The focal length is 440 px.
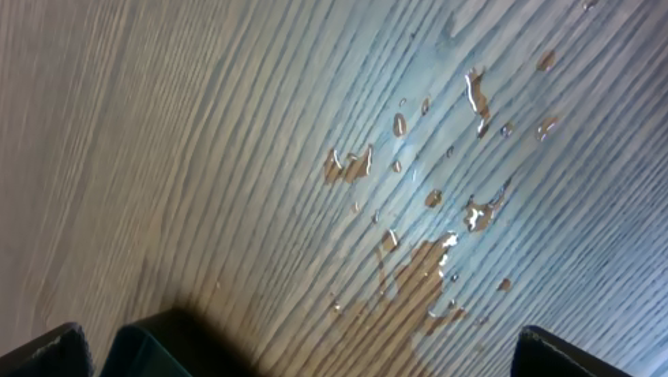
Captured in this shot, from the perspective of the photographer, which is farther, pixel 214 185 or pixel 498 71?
pixel 214 185

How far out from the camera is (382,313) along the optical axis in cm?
27.0

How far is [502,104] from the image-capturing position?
0.731ft

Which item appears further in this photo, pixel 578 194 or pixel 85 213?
pixel 85 213

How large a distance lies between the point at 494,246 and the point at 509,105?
72mm

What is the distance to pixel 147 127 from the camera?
31.3cm

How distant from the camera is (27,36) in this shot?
13.54 inches

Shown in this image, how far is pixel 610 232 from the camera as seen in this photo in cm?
21.7

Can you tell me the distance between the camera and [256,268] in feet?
0.983

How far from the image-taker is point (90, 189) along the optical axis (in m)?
0.349

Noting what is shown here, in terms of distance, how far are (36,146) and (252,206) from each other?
226 mm

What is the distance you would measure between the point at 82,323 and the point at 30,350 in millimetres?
374

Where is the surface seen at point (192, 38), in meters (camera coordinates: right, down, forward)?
(-0.093, -0.098, 0.284)

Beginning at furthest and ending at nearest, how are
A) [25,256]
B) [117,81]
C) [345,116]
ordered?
[25,256] → [117,81] → [345,116]

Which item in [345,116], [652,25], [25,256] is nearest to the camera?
[652,25]

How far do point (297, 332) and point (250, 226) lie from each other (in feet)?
0.257

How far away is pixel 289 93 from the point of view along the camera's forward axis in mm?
265

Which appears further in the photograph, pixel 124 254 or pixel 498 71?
pixel 124 254

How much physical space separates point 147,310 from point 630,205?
0.332 metres

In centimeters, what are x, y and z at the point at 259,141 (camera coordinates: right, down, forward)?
(-4.8, -3.0, 27.9)

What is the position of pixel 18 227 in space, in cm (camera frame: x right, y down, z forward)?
(-30.3, 3.7, 39.9)

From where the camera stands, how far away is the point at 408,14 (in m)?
0.231

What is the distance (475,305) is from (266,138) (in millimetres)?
155
